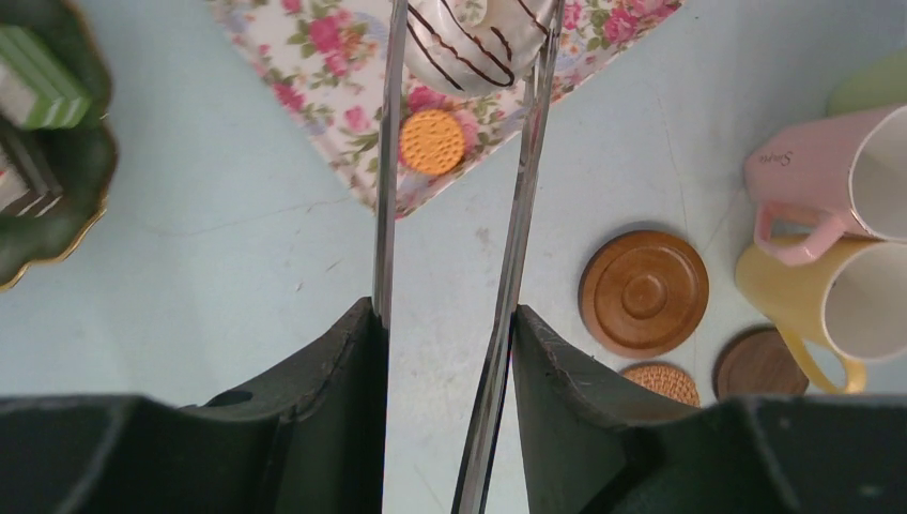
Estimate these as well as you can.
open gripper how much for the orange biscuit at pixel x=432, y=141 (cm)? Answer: I'd estimate 4.8 cm.
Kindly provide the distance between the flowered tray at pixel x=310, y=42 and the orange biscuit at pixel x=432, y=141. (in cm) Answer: Close to 11.3 cm.
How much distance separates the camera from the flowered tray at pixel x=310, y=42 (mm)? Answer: Looks like 331 mm.
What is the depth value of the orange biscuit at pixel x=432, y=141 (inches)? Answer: It's roughly 13.5 in from the lens.
